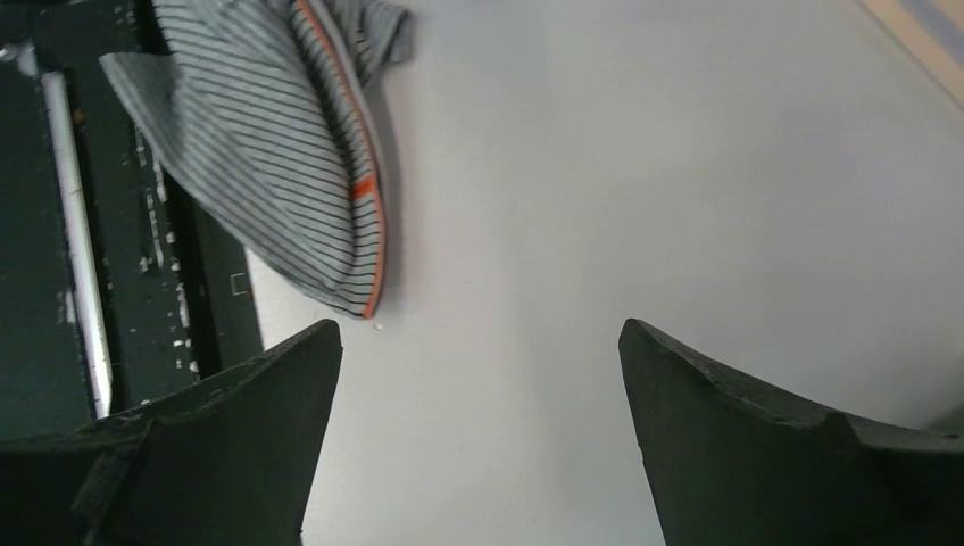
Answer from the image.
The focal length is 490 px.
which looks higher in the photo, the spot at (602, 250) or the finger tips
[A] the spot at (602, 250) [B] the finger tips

A

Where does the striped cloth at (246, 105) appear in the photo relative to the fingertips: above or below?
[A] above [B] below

A

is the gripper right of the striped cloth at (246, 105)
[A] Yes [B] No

A

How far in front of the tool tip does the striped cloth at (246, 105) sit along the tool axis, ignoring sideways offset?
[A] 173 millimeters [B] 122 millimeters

A

